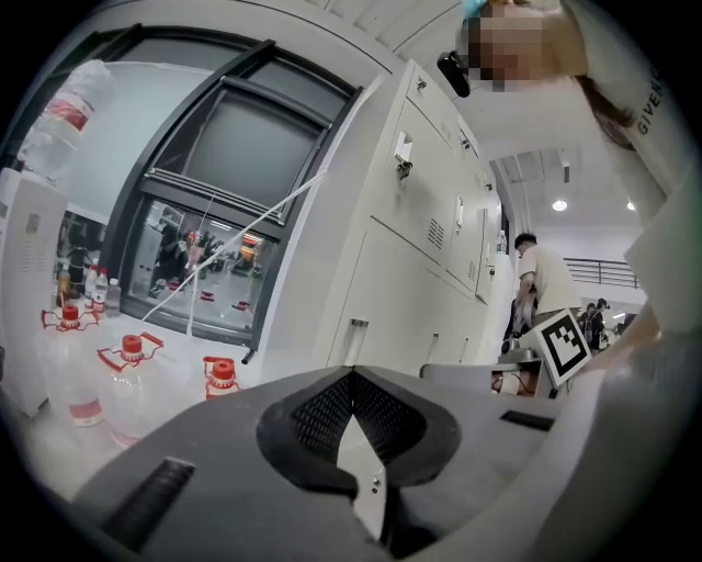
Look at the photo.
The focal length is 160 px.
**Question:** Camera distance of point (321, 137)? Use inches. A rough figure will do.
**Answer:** It's 37 in away.

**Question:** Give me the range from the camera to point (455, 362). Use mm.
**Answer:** Depth: 550 mm.

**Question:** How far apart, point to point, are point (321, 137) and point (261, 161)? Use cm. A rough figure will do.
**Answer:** 45 cm

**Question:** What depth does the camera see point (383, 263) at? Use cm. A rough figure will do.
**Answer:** Estimated at 30 cm.

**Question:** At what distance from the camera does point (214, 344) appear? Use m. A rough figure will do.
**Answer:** Looks like 0.67 m.

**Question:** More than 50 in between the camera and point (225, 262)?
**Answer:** no

